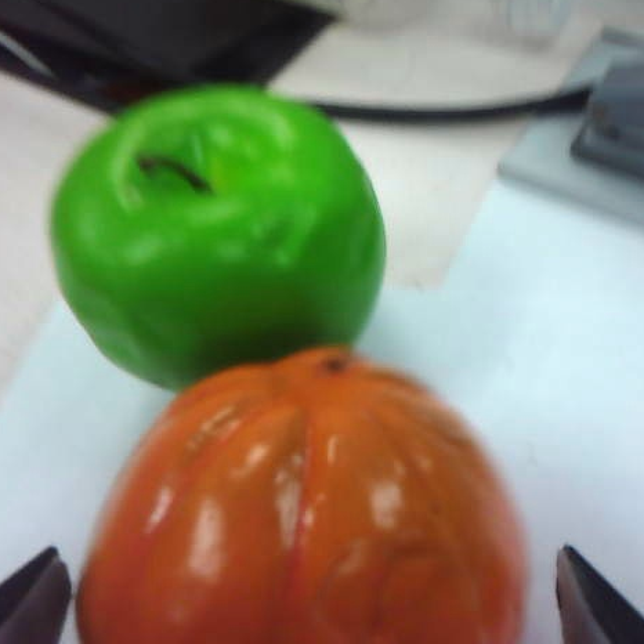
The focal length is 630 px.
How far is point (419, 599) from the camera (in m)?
0.09
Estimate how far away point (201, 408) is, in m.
0.10
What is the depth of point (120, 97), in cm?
27.4
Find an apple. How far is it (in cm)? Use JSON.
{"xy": [217, 230], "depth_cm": 13.3}
